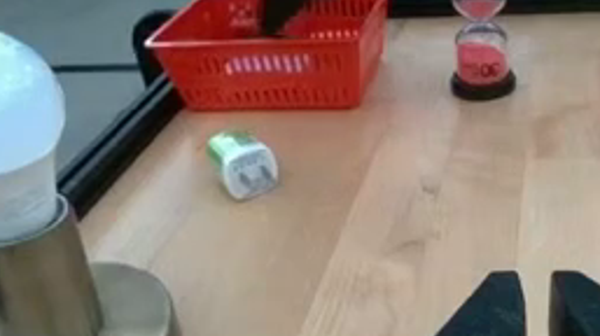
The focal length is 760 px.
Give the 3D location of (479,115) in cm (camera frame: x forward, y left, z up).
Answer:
(49.0, -11.9, 3.5)

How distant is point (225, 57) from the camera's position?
53.0 cm

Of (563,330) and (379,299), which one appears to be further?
(379,299)

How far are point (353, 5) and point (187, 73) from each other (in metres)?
0.134

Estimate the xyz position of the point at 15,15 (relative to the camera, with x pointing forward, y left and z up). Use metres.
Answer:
(3.594, 1.203, 0.665)

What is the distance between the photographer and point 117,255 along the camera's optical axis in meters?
0.434

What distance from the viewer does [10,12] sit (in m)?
3.636

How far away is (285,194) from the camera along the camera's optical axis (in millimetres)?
452

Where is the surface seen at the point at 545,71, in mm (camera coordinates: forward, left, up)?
(525, -177, 70)

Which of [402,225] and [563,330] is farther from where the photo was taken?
[402,225]

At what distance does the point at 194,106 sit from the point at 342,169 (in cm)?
14.5

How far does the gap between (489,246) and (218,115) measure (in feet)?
0.817

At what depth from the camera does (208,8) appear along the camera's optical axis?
0.606 meters

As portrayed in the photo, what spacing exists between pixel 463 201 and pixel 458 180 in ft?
0.072

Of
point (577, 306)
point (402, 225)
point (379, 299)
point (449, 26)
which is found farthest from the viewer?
point (449, 26)

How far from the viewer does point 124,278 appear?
378 millimetres

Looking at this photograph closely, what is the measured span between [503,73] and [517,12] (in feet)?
0.467

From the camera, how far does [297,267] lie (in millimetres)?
393

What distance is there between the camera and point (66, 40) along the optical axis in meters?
3.210

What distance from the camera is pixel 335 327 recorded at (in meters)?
0.349

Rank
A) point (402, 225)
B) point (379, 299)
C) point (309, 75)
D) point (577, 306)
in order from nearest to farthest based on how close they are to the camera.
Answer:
point (577, 306) → point (379, 299) → point (402, 225) → point (309, 75)

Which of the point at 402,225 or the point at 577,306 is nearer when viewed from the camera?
the point at 577,306

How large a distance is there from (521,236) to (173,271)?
0.591 feet
